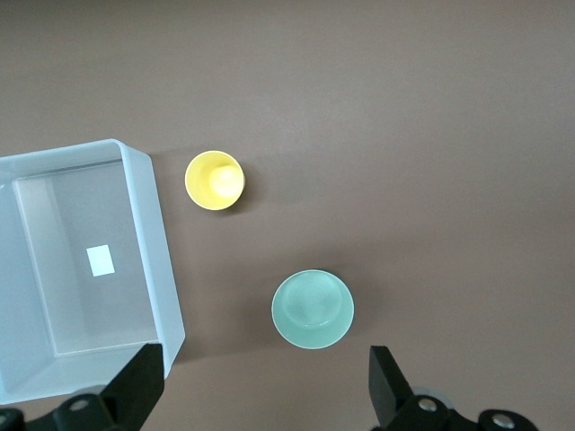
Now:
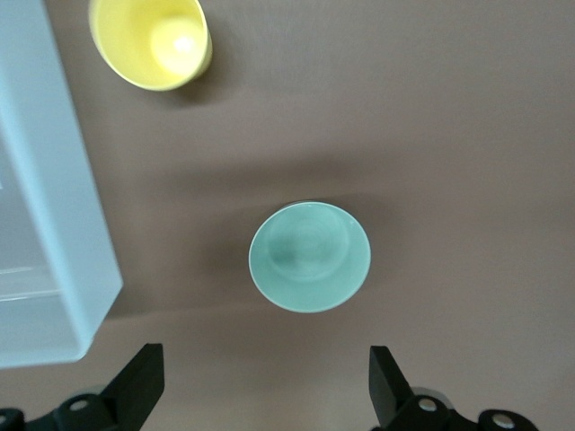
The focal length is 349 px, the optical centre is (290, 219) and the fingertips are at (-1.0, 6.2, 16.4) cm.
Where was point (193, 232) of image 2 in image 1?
[234, 296]
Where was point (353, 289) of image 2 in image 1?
[345, 329]
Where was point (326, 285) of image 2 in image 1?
[328, 330]
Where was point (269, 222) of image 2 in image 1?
[285, 286]
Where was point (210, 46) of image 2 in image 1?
[244, 180]
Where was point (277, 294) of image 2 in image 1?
[293, 337]
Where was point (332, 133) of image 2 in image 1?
[322, 224]
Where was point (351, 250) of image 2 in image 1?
[343, 303]
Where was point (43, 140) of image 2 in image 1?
[150, 238]
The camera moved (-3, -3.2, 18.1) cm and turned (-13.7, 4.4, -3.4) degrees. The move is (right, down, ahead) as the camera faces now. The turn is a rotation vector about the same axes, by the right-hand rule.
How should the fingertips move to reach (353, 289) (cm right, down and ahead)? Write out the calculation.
In image 1: (345, 329)
Lens distortion: small
Corrected for the turn = (345, 329) rotated by (13.7, -4.4, 3.4) degrees = (312, 244)
Disparity in y = 244 - 289 = -45 px
Pixels from centre = 244 - 219 = 25 px
Depth = (focal length * move down - pixels from centre * move ahead) / disparity = (349 * (-3.2) - 25 * 18.1) / (-45) = (-1116.8 - 452.5) / (-45) = -1569.3 / (-45) = 34.9 cm
Right of the camera = (x - centre x) * depth / focal length = (353 - 290) * 34.9 / 349 = 6.3 cm
Down from the camera = (y - centre y) * depth / focal length = (289 - 219) * 34.9 / 349 = 7.0 cm
Offset = (right, down, depth) - fingertips = (6.3, 7.0, 34.9) - (-1.0, 6.2, 16.4) = (7.3, 0.8, 18.5) cm
Would closing now pinch that exact spot? no
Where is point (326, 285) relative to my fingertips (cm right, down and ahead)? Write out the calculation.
In image 1: (328, 330)
Lens distortion: small
Corrected for the turn = (328, 330) rotated by (13.7, -4.4, 3.4) degrees = (296, 244)
Disparity in y = 244 - 285 = -41 px
Pixels from centre = 244 - 219 = 25 px
Depth = (focal length * move down - pixels from centre * move ahead) / disparity = (349 * (-3.2) - 25 * 18.1) / (-41) = (-1116.8 - 452.5) / (-41) = -1569.3 / (-41) = 38.3 cm
Right of the camera = (x - centre x) * depth / focal length = (326 - 290) * 38.3 / 349 = 4.0 cm
Down from the camera = (y - centre y) * depth / focal length = (285 - 219) * 38.3 / 349 = 7.2 cm
Offset = (right, down, depth) - fingertips = (4.0, 7.2, 38.3) - (-1.0, 6.2, 16.4) = (5.0, 1.0, 21.9) cm
Would closing now pinch that exact spot? no
